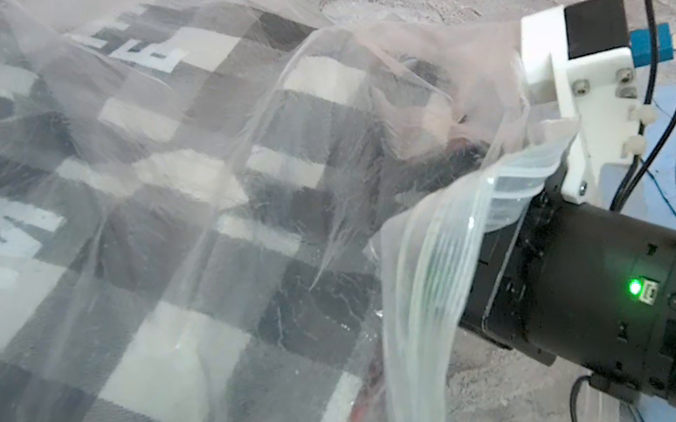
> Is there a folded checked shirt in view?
yes
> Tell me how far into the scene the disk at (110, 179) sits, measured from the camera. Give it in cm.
I can't tell, because I don't see any disk.
